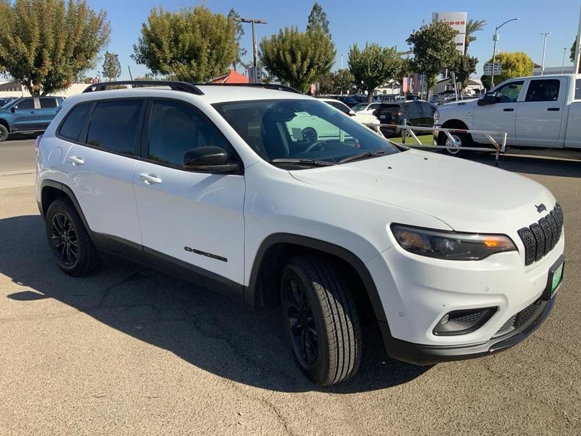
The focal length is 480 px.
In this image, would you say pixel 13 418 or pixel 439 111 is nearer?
pixel 13 418

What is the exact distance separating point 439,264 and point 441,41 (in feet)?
123

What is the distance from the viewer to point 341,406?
2.67 metres

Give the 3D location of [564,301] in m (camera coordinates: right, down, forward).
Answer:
(2.22, 0.68, 3.87)

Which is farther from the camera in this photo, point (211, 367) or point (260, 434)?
point (211, 367)

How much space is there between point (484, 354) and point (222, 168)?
1848 millimetres

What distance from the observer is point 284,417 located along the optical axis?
2.58 metres

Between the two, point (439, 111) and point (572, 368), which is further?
point (439, 111)

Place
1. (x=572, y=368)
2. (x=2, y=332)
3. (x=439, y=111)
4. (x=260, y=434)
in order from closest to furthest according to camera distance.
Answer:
(x=260, y=434) < (x=572, y=368) < (x=2, y=332) < (x=439, y=111)

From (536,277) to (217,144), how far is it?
2093 millimetres

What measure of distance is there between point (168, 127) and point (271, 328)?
5.59 ft

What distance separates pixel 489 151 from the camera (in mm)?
11375

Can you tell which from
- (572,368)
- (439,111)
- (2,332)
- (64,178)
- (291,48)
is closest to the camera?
(572,368)

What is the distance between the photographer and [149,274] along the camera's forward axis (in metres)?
4.67

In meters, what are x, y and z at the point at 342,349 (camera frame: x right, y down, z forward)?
(0.28, 0.72, 2.60)

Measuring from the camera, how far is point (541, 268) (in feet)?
8.46

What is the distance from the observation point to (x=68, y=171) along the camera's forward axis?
14.1 ft

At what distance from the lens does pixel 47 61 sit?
81.3ft

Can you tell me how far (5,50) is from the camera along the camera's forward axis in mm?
23734

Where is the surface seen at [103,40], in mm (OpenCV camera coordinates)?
(-10727, -10169, 27422)

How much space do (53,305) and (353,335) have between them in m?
2.72

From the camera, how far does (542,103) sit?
1052 cm

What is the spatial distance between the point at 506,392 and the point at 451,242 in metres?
1.10
